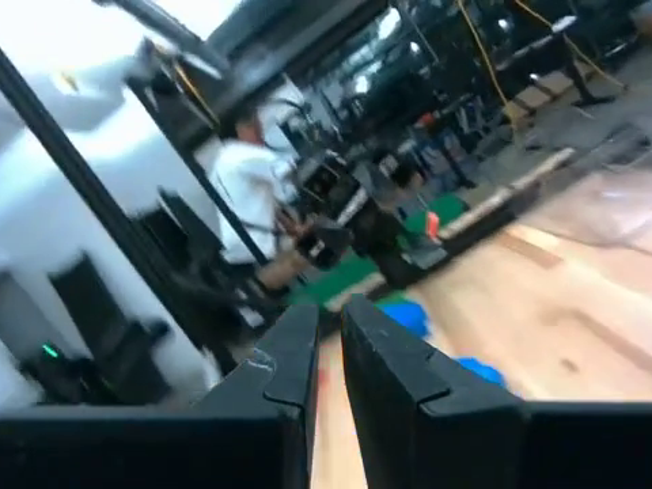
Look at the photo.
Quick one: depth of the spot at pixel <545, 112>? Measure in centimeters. Its depth is about 449.1 centimeters.
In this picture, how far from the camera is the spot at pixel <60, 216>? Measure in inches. The camera is 168.9 inches from the spot at pixel <60, 216>.
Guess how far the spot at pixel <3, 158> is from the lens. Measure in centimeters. Its depth is about 400.5 centimeters.
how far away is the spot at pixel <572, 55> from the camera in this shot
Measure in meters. It's about 4.400 meters away.
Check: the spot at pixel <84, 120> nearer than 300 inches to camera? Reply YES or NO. YES
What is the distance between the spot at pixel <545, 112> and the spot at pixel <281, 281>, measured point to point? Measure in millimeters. Roughly 3850 millimeters in a straight line.
